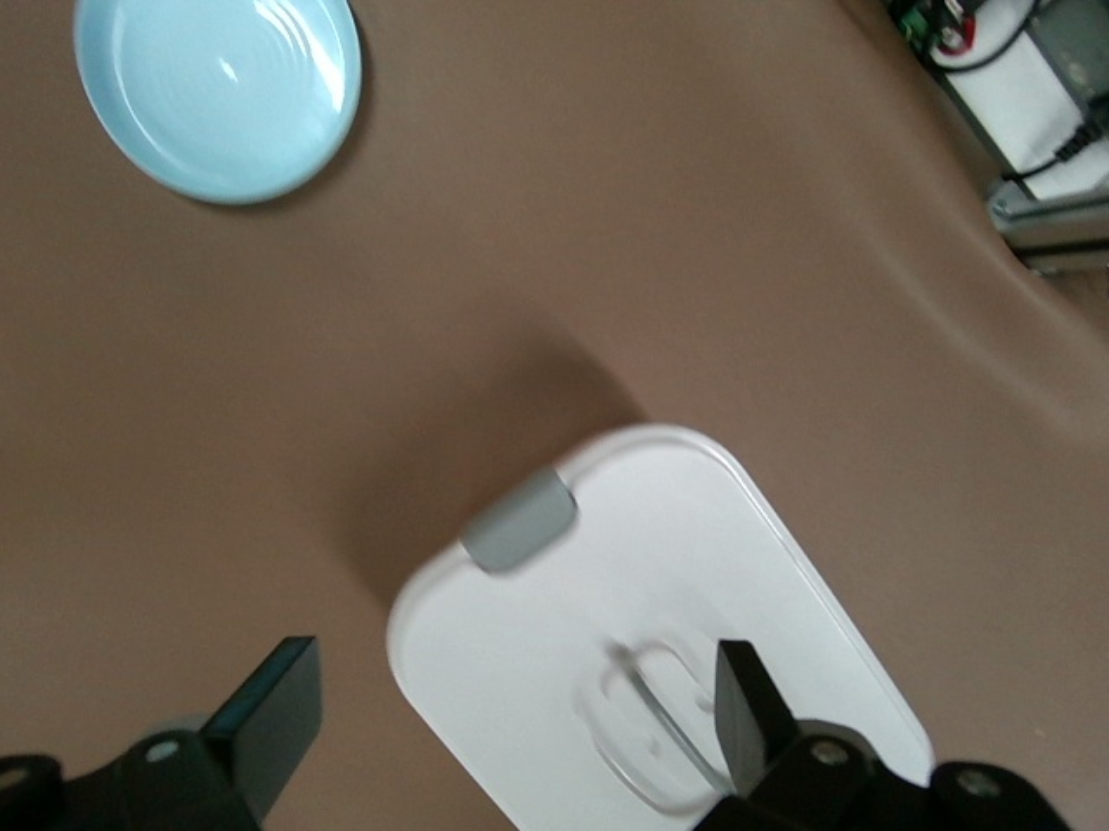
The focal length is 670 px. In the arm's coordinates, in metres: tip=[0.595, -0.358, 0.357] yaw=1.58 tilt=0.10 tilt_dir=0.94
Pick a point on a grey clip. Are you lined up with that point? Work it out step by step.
Grey clip: at (518, 521)
Where the gripper would land: (510, 436)
Offset right in the image ≈ 0.003 m
Offset up in the image ≈ -0.021 m
Image right, in the arm's axes = (cos(yaw), sin(yaw)) = (cos(1.58), sin(1.58)) = (-0.009, 1.000)
Image up, in the arm's axes = (-sin(yaw), cos(yaw)) = (-1.000, -0.009)
Move = offset right × image right + offset up × image up = 0.003 × (-0.009, 1.000) + (-0.021) × (-1.000, -0.009) = (0.021, 0.003) m
Goal = tip + move = (0.595, -0.358) + (0.021, 0.003) = (0.616, -0.355) m
Distance to move = √(0.021² + 0.003²) = 0.021 m
Lined up (within 0.02 m)? 0.021 ≥ 0.02, so no
